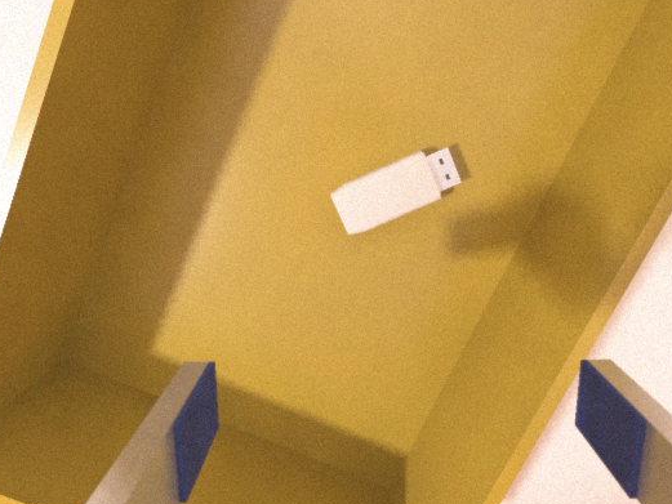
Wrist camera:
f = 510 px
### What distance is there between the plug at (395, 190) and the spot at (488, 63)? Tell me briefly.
Somewhere around 2.3 inches.

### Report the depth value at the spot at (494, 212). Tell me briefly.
Looks like 7.7 inches.

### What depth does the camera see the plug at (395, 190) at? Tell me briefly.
Approximately 7.3 inches.

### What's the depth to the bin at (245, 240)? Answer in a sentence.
Its depth is about 8.0 inches.

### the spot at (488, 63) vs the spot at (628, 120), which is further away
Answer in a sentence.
The spot at (488, 63) is the more distant one.

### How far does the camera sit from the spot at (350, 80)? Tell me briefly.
Roughly 7.3 inches.

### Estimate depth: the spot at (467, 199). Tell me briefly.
7.7 inches.

